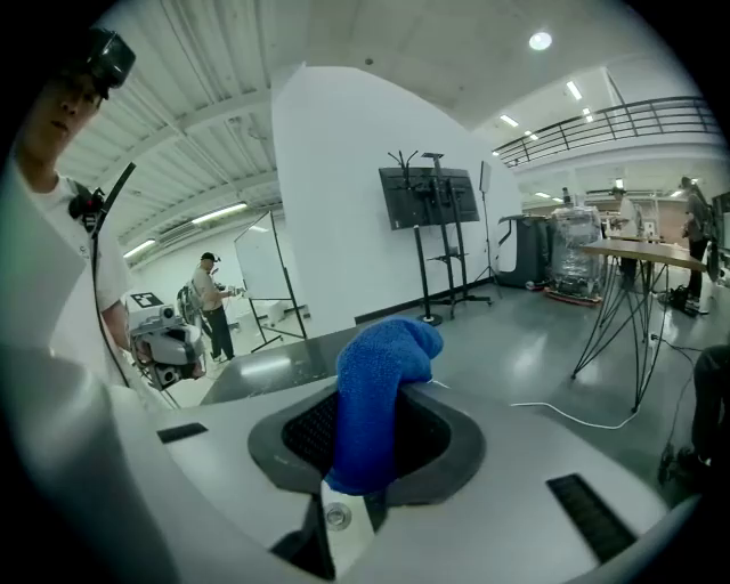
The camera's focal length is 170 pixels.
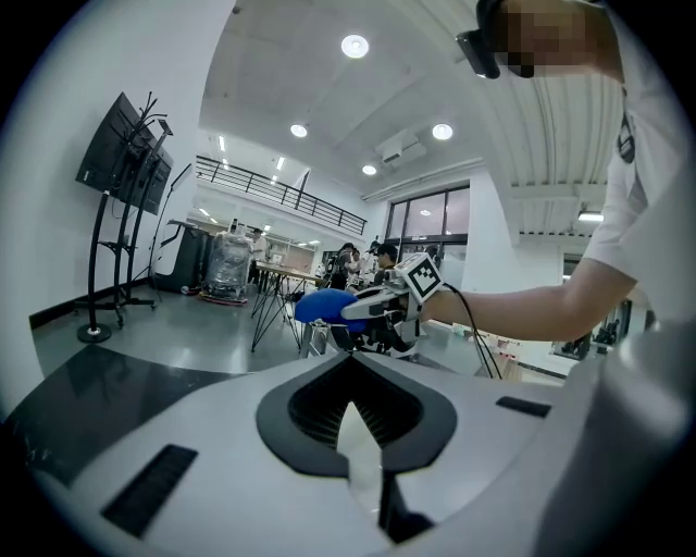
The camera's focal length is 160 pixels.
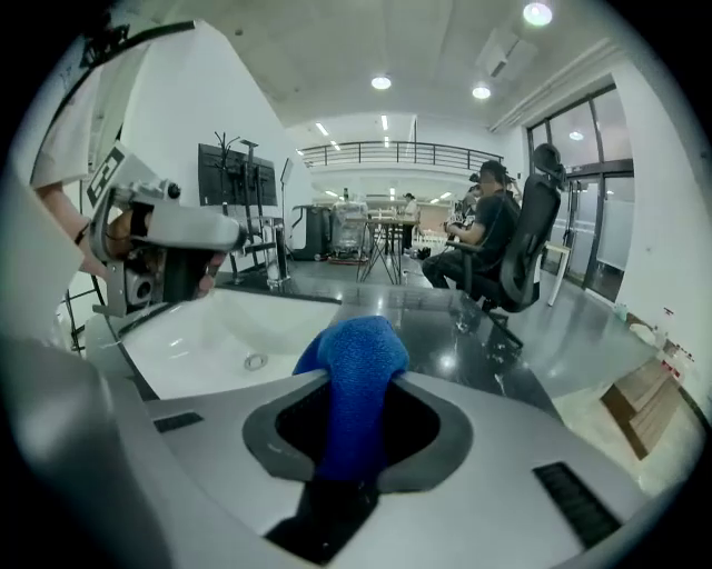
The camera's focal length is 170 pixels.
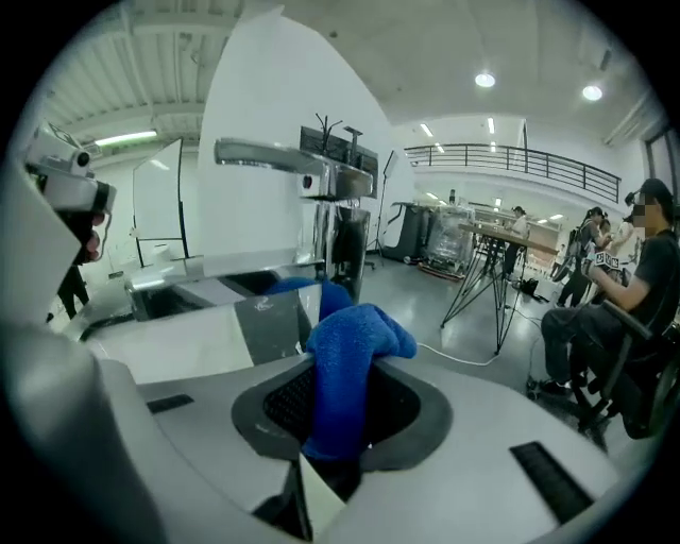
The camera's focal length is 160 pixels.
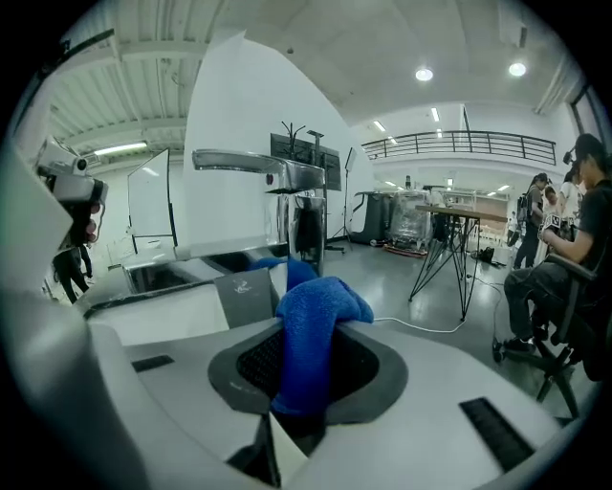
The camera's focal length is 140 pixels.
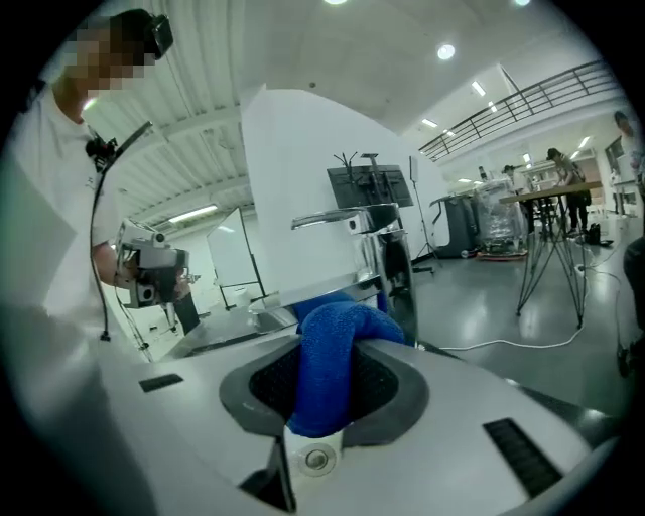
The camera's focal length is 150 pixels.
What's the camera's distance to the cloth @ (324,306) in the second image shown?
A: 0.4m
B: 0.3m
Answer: B
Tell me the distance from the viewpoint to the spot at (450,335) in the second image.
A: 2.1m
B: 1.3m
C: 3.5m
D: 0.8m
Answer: C
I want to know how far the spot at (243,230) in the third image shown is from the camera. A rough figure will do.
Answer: 0.1m
